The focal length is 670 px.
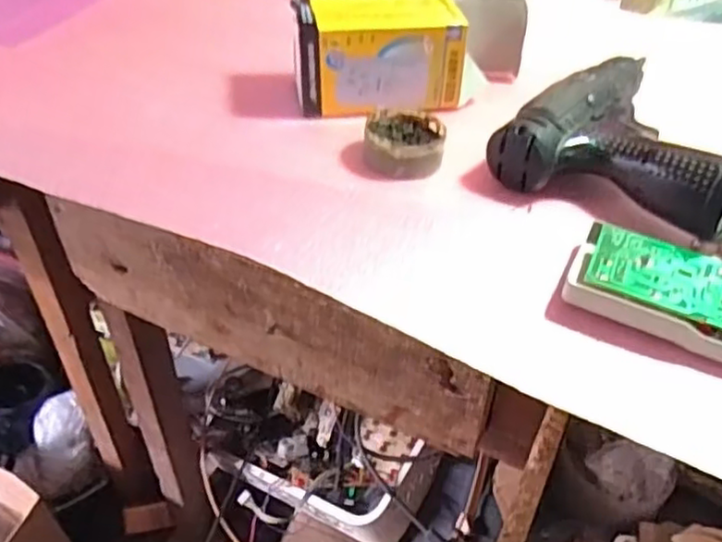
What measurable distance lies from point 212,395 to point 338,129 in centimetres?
58.2

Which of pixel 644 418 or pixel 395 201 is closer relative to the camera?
pixel 644 418

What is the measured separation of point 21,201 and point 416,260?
488 mm

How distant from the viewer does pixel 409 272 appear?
37.4cm

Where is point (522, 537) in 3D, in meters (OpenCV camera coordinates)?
(0.089, 0.147, 0.364)

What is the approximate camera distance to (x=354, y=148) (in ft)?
1.511

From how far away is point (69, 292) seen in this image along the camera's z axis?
786 millimetres

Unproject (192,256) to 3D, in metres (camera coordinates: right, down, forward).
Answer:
(-0.129, -0.011, 0.526)

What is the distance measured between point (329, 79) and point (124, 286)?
0.268 m

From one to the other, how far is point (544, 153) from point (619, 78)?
123 mm

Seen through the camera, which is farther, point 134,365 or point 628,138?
point 134,365

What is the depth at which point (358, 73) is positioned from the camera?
0.474 meters

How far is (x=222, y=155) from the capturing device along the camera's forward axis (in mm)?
454

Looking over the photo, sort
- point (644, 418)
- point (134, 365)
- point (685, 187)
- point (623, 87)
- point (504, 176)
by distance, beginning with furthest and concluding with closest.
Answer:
point (134, 365)
point (623, 87)
point (504, 176)
point (685, 187)
point (644, 418)

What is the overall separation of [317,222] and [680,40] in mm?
372

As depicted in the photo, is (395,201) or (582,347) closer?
(582,347)

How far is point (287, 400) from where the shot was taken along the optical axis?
37.85 inches

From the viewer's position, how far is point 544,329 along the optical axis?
354 millimetres

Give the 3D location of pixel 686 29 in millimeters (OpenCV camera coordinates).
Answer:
(278, -207, 558)

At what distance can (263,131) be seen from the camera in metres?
0.478

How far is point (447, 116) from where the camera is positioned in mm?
501

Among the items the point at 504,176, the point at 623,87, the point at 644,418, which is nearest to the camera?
the point at 644,418

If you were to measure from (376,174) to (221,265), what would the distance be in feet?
0.504
